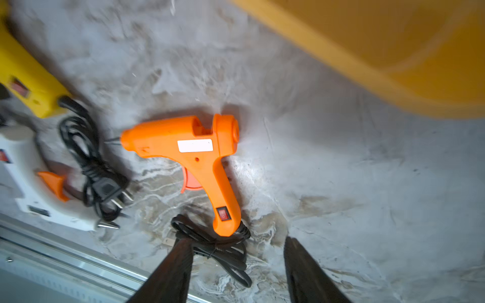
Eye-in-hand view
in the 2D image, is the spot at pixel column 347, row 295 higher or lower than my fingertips lower
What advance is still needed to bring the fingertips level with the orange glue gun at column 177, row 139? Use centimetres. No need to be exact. 6
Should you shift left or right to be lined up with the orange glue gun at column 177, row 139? left
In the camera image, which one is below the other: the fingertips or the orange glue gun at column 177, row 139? the fingertips
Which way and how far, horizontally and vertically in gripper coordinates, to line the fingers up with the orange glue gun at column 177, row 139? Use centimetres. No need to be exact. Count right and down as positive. -5, -3
